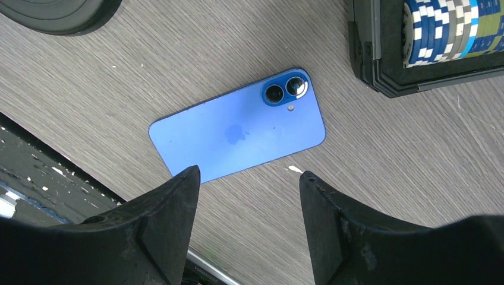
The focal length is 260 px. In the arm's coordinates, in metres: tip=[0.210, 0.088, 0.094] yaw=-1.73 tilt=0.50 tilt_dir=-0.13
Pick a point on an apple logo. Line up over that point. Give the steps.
Apple logo: pixel (235, 133)
Going straight down, the gripper lands at: (251, 128)
Error right in the image ≈ -0.013 m
Error up in the image ≈ -0.005 m
Image right, in the arm's axes = (cos(yaw), sin(yaw)) = (cos(-1.73), sin(-1.73)) = (-0.159, -0.987)
Image up, in the arm's axes = (-sin(yaw), cos(yaw)) = (0.987, -0.159)
Move = error right × image right + error up × image up = -0.013 × (-0.159, -0.987) + (-0.005) × (0.987, -0.159) = (-0.003, 0.014) m
Target = tip + move = (0.210, 0.088) + (-0.003, 0.014) = (0.207, 0.102) m
Distance to move = √((-0.003)² + 0.014²) = 0.014 m
Lined up to begin with (within 0.02 m)? 0.014 < 0.02, so yes
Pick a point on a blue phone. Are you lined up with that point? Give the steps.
Blue phone: pixel (258, 124)
Going straight down, the gripper lands at: (251, 128)
Error right in the image ≈ 0.006 m
Error up in the image ≈ 0.004 m
Image right, in the arm's axes = (cos(yaw), sin(yaw)) = (cos(-1.73), sin(-1.73)) = (-0.159, -0.987)
Image up, in the arm's axes = (-sin(yaw), cos(yaw)) = (0.987, -0.159)
Move = error right × image right + error up × image up = 0.006 × (-0.159, -0.987) + 0.004 × (0.987, -0.159) = (0.003, -0.007) m
Target = tip + move = (0.210, 0.088) + (0.003, -0.007) = (0.213, 0.081) m
Distance to move = √(0.003² + (-0.007)²) = 0.008 m
Lined up (within 0.02 m)? 0.008 < 0.02, so yes
